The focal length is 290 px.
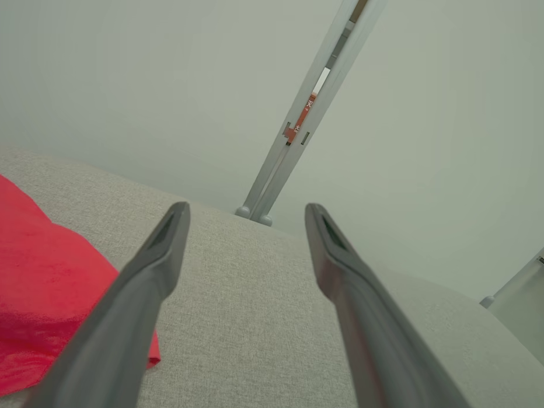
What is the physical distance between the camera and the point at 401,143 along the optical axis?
2.584 feet

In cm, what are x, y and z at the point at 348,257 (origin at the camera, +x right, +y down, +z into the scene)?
(2.1, 1.5, 8.2)

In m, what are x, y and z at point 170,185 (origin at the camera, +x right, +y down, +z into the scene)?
(-0.278, -0.052, 0.758)

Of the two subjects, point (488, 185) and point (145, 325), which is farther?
point (488, 185)

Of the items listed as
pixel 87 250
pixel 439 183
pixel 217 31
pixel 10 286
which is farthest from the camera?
pixel 439 183

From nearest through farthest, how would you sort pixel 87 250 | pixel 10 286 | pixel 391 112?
pixel 10 286 < pixel 87 250 < pixel 391 112

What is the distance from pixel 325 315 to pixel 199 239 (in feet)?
0.617

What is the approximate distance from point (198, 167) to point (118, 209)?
0.406m

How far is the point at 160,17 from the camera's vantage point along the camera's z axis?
56.8 centimetres

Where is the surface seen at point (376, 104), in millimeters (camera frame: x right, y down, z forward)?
(255, -246, 726)

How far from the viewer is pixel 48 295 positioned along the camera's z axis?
183mm

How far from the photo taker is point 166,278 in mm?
81

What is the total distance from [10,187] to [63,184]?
132 millimetres

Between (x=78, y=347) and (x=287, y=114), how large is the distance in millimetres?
709

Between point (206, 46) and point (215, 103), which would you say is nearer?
point (206, 46)

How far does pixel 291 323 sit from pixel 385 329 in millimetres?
285

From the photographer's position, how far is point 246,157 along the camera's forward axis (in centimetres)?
75.2

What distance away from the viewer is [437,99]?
0.743 m

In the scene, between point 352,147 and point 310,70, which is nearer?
point 310,70

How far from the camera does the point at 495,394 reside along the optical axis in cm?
40.6

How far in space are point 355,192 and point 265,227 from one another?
416mm

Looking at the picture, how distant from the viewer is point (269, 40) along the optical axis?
2.053 ft

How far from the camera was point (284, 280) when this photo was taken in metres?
0.391
